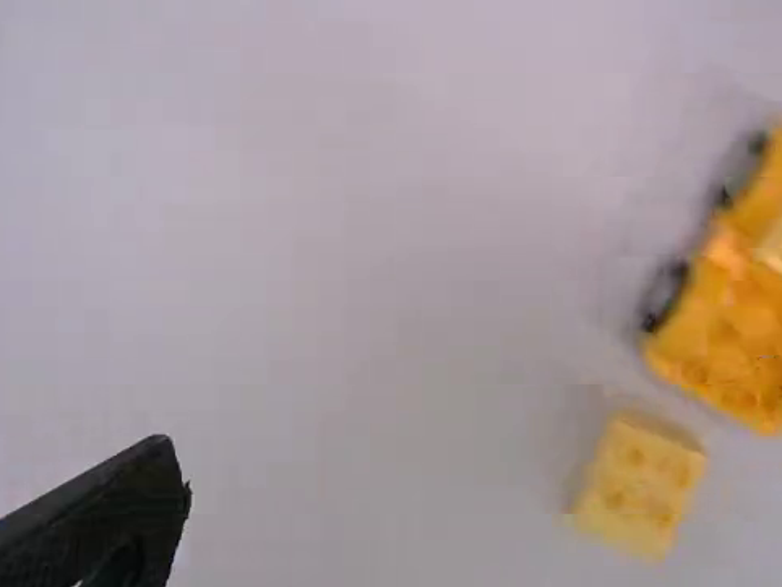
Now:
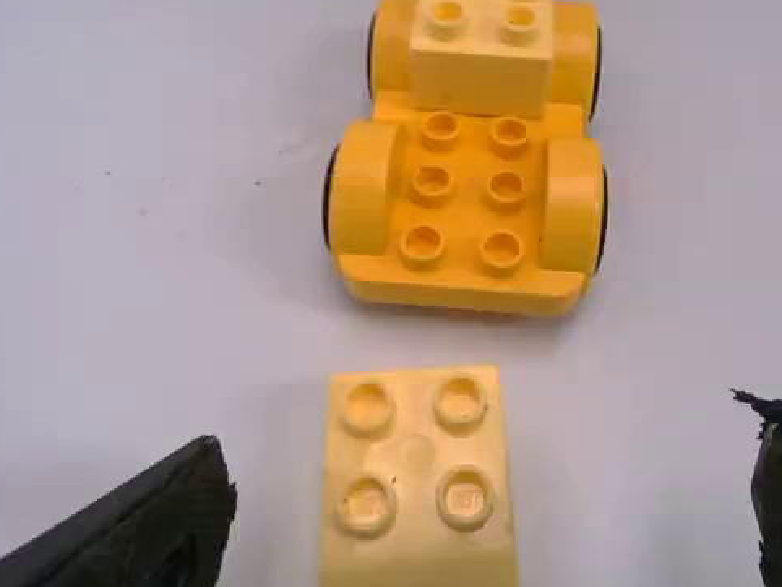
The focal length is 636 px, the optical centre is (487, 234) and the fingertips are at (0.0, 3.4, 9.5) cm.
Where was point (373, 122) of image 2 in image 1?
[708, 262]
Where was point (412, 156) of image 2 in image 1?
[720, 304]
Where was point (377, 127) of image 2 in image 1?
[708, 271]
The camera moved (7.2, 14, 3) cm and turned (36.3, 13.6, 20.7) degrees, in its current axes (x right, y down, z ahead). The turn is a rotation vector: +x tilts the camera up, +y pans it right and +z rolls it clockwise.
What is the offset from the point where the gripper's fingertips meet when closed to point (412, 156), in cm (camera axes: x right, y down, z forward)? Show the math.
Match in image 1: (720, 304)
Lens distortion: small
Corrected for the turn = (720, 304) rotated by (-36.3, -13.6, -20.7) degrees = (692, 689)
Disparity in y = 689 − 156 = 533 px
Pixels from centre = 689 − 234 = 455 px
Depth = (focal length × move down − pixels from centre × move ahead) / disparity = (636 × 14 − 455 × 3) / 533 = (8904 − 1365) / 533 = 7539 / 533 = 14.1 cm
Right of the camera = (x − centre x) × depth / focal length = (412 − 487) × 14.1 / 636 = -1.7 cm
Down from the camera = (y − centre y) × depth / focal length = (156 − 234) × 14.1 / 636 = -1.7 cm
Offset = (right, down, depth) − fingertips = (-1.7, -1.7, 14.1) − (0.0, 3.4, 9.5) = (-1.7, -5.1, 4.6) cm
Between the fingers? no
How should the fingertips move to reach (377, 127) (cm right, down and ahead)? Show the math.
Match in image 1: (708, 271)
Lens distortion: small
Corrected for the turn = (708, 271) rotated by (-36.3, -13.6, -20.7) degrees = (659, 653)
Disparity in y = 653 − 127 = 526 px
Pixels from centre = 653 − 234 = 419 px
Depth = (focal length × move down − pixels from centre × move ahead) / disparity = (636 × 14 − 419 × 3) / 526 = (8904 − 1257) / 526 = 7647 / 526 = 14.5 cm
Right of the camera = (x − centre x) × depth / focal length = (377 − 487) × 14.5 / 636 = -2.5 cm
Down from the camera = (y − centre y) × depth / focal length = (127 − 234) × 14.5 / 636 = -2.4 cm
Offset = (right, down, depth) − fingertips = (-2.5, -2.4, 14.5) − (0.0, 3.4, 9.5) = (-2.5, -5.8, 5.0) cm
Between the fingers? no
